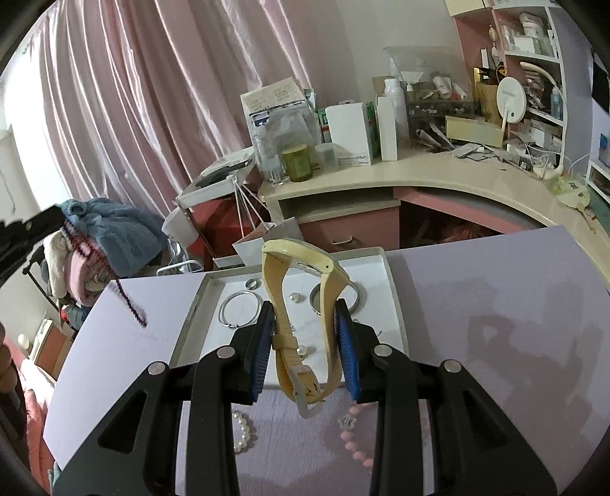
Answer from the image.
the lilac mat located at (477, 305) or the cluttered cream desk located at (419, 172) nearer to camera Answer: the lilac mat
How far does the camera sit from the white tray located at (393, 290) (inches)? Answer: roughly 10.9 inches
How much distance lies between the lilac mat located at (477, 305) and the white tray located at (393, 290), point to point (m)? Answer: roughly 0.119 meters
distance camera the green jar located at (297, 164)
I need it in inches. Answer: roughly 24.9 inches
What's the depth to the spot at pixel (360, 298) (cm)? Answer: roughly 30.1 centimeters
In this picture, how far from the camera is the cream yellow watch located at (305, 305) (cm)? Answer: roughly 31.7 centimeters
